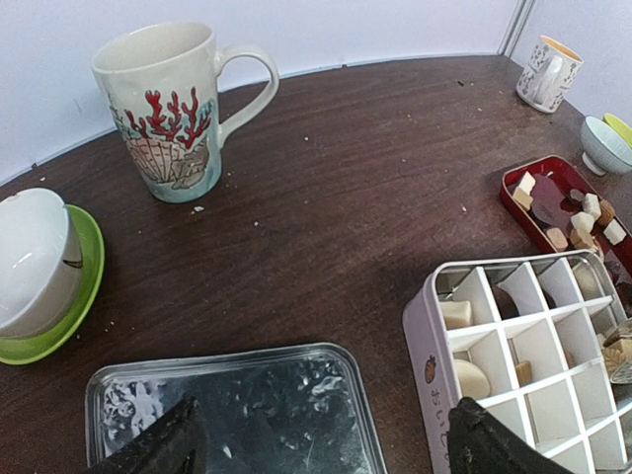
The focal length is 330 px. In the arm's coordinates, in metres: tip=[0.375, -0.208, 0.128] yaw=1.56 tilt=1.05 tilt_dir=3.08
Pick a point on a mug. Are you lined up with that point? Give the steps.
Mug: at (168, 109)
Going straight down, the gripper lands at: (310, 436)
Gap right in the image ≈ -0.107 m
Gap up in the image ≈ 0.176 m
Image right, in the arm's axes = (cos(yaw), sin(yaw)) = (cos(1.56), sin(1.56)) = (0.011, 1.000)
Image up, in the arm's axes = (-sin(yaw), cos(yaw)) = (-1.000, 0.011)
Move = gap right × image right + gap up × image up = -0.107 × (0.011, 1.000) + 0.176 × (-1.000, 0.011) = (-0.177, -0.105) m
New position = tip + move = (0.375, -0.208) + (-0.177, -0.105) = (0.198, -0.313) m
Length of the move = √((-0.177)² + (-0.105)²) = 0.206 m
Lined up (within 0.02 m)? 0.206 ≥ 0.02, so no
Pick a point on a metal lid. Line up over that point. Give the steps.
Metal lid: at (237, 405)
Going straight down, the gripper lands at: (310, 436)
Gap right in the image ≈ -0.048 m
Gap up in the image ≈ 0.018 m
Image right, in the arm's axes = (cos(yaw), sin(yaw)) = (cos(1.56), sin(1.56)) = (0.011, 1.000)
Image up, in the arm's axes = (-sin(yaw), cos(yaw)) = (-1.000, 0.011)
Move = gap right × image right + gap up × image up = -0.048 × (0.011, 1.000) + 0.018 × (-1.000, 0.011) = (-0.019, -0.048) m
New position = tip + move = (0.375, -0.208) + (-0.019, -0.048) = (0.356, -0.256) m
Length of the move = √((-0.019)² + (-0.048)²) = 0.052 m
Lined up to begin with (within 0.02 m)? 0.052 ≥ 0.02, so no
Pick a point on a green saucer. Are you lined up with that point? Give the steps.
Green saucer: at (84, 286)
Going straight down, the gripper lands at: (310, 436)
Gap right in the image ≈ -0.174 m
Gap up in the image ≈ 0.082 m
Image right, in the arm's axes = (cos(yaw), sin(yaw)) = (cos(1.56), sin(1.56)) = (0.011, 1.000)
Image up, in the arm's axes = (-sin(yaw), cos(yaw)) = (-1.000, 0.011)
Move = gap right × image right + gap up × image up = -0.174 × (0.011, 1.000) + 0.082 × (-1.000, 0.011) = (-0.084, -0.173) m
New position = tip + move = (0.375, -0.208) + (-0.084, -0.173) = (0.291, -0.381) m
Length of the move = √((-0.084)² + (-0.173)²) = 0.192 m
Lined up (within 0.02 m)? 0.192 ≥ 0.02, so no
